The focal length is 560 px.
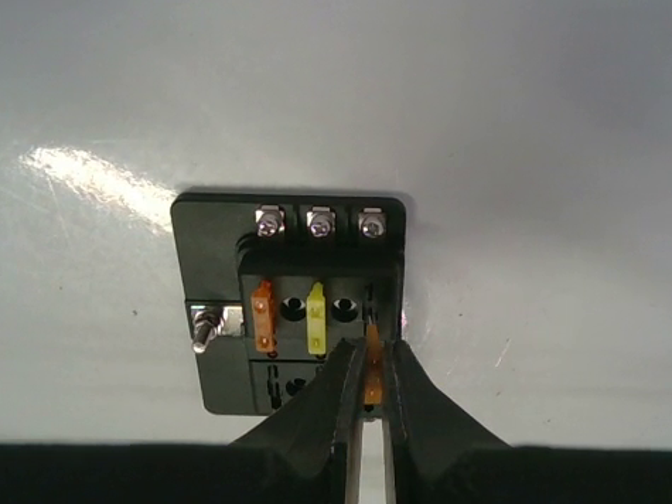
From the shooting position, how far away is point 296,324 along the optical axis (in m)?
0.17

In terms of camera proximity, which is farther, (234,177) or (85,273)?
(85,273)

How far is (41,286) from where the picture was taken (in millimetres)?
193

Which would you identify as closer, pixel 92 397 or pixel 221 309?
pixel 221 309

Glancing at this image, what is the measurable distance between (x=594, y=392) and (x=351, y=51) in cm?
14.7

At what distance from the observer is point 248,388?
0.653 feet

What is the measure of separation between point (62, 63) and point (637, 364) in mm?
205

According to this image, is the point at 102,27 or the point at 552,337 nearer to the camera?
the point at 102,27

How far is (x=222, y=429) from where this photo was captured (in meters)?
0.22

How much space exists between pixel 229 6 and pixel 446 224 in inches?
3.32

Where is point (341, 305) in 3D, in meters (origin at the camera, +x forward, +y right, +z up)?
(0.167, 0.002, -0.016)

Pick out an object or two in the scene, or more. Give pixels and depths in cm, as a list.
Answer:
- orange fuse (375, 367): 11.6 cm
- fuse box (289, 344): 17.0 cm

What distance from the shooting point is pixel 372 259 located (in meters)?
0.16

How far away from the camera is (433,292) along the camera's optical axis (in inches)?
7.15

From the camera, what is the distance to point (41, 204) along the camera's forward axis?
0.587ft

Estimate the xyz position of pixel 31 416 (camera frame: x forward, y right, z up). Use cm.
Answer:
(22.2, -11.8, -6.5)

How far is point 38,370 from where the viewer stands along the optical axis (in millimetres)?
211

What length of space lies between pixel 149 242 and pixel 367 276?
2.84 inches
